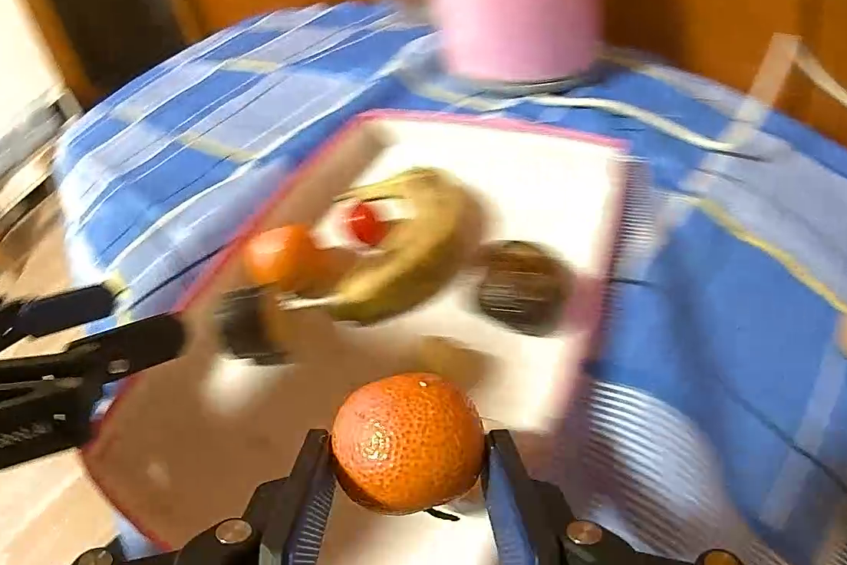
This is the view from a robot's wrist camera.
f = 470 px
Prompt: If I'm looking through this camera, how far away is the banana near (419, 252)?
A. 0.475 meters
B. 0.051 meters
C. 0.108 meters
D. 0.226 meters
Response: D

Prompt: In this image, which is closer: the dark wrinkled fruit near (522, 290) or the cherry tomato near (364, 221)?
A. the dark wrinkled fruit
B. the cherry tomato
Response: A

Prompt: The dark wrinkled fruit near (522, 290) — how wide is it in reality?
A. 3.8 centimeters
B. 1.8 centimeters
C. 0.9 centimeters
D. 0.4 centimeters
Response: A

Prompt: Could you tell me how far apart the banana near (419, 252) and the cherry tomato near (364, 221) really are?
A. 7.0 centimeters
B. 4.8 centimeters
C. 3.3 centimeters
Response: B

